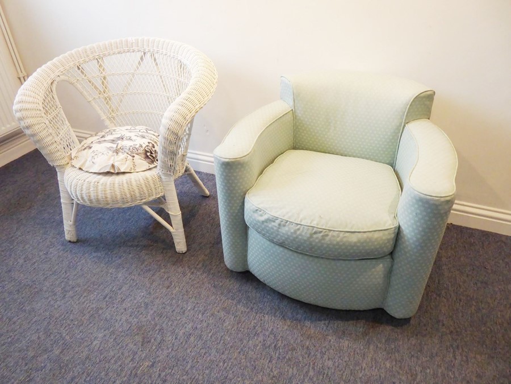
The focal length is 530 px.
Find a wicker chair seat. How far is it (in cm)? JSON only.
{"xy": [113, 187], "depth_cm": 196.5}
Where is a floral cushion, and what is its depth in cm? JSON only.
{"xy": [117, 150], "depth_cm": 203.9}
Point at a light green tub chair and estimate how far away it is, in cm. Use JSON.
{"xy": [339, 192], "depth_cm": 181.9}
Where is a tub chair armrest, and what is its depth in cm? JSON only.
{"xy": [419, 211], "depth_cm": 162.4}
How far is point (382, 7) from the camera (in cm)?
201.4
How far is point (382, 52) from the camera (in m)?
2.102
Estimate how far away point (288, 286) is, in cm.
189.4
